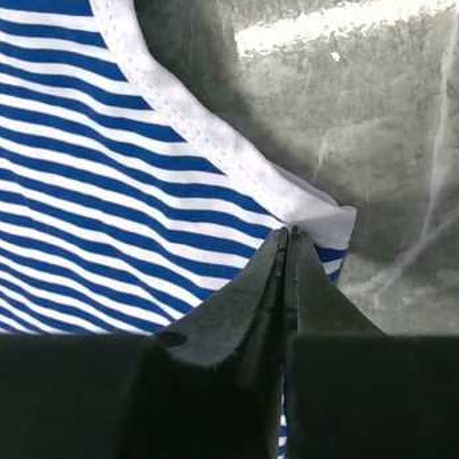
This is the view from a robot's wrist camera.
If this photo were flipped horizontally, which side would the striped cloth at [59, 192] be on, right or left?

Right.

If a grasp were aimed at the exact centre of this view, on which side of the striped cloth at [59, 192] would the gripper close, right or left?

Right.

